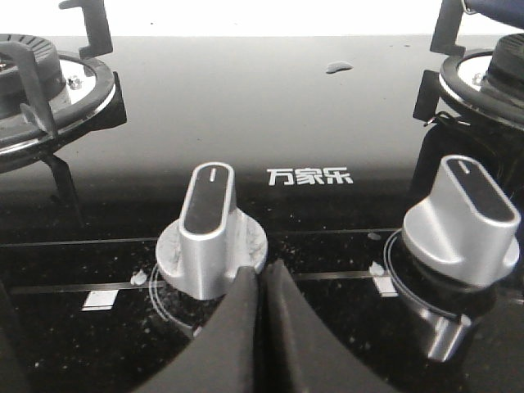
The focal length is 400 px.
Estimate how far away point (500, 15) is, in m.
0.282
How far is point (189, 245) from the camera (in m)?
0.130
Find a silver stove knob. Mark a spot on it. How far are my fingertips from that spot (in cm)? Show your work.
Where the fingertips would meet: at (261, 294), depth ≈ 11.6 cm
Silver stove knob: at (214, 239), depth ≈ 12.9 cm
Forward = object depth - fingertip depth = 12.9 - 11.6 = 1.3 cm
Right of the fingertips ≈ -1.5 cm
Down from the fingertips ≈ -1.4 cm
Distance = √(forward² + right² + down²) = √(1.3² + (-1.5)² + (-1.4)²) = 2.4 cm
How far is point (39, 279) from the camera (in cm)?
16.7
